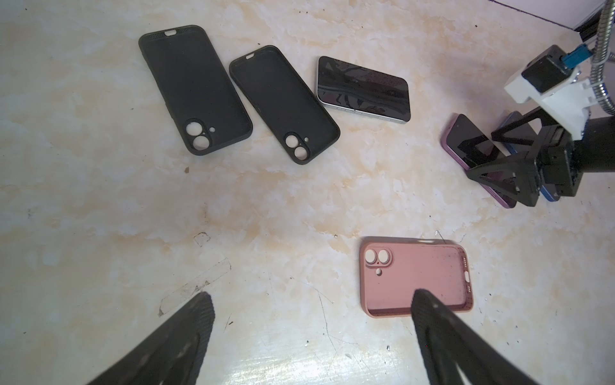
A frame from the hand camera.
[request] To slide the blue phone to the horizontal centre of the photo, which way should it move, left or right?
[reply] left
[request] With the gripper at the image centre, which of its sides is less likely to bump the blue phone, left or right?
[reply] left
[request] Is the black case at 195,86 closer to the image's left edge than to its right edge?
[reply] yes
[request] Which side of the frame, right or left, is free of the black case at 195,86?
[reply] right
